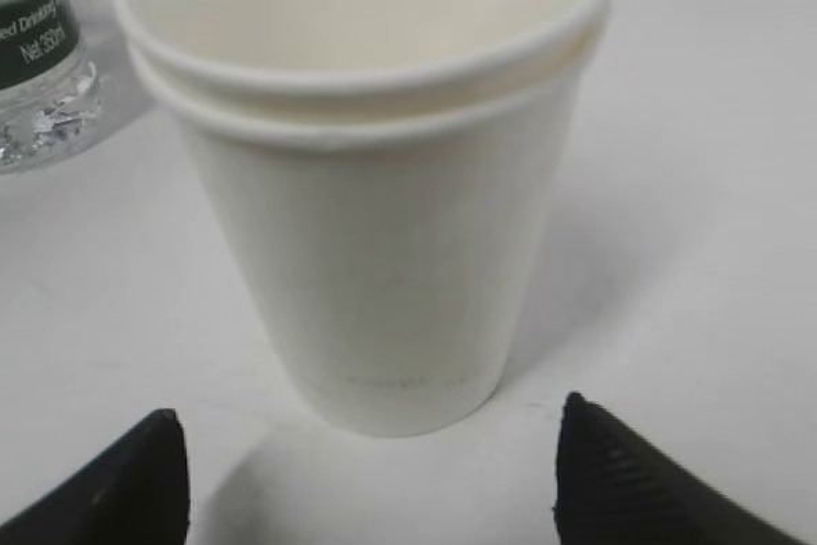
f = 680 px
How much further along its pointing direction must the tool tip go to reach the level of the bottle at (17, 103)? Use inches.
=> 5.0 inches
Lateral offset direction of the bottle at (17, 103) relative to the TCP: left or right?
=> left
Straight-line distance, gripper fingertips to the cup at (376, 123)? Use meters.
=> 0.061 meters
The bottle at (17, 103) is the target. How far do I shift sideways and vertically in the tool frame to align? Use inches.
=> 4.3 inches to the left and 1.7 inches up
